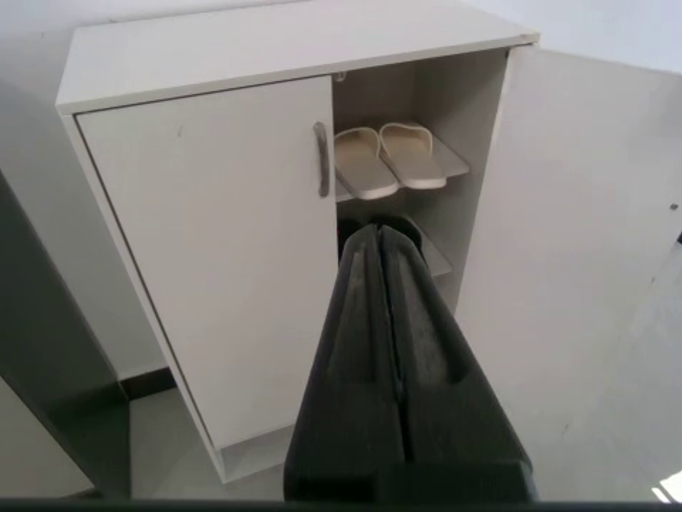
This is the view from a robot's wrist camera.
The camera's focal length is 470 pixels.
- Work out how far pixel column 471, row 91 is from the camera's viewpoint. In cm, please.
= 71.6
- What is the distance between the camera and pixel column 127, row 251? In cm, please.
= 53.1
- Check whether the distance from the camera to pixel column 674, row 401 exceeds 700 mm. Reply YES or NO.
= YES
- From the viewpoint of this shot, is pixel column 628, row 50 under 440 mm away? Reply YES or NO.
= NO
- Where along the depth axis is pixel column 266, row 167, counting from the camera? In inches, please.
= 21.1
